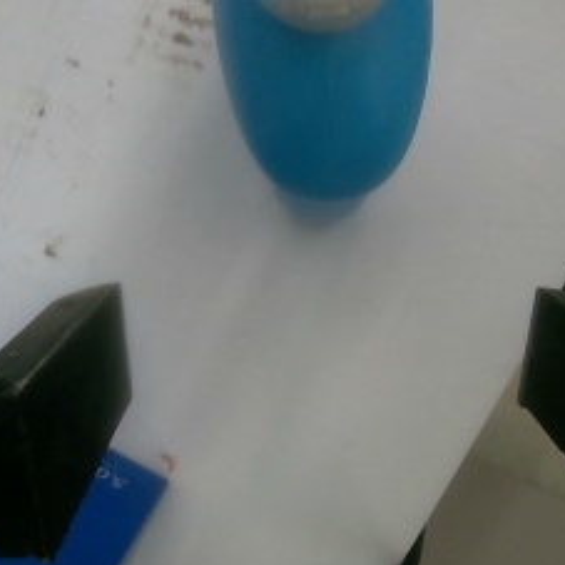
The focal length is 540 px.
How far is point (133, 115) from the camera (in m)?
0.290
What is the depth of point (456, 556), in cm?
54.5
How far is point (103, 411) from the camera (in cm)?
9.4
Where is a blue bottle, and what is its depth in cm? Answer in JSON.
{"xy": [324, 65], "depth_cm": 11.6}
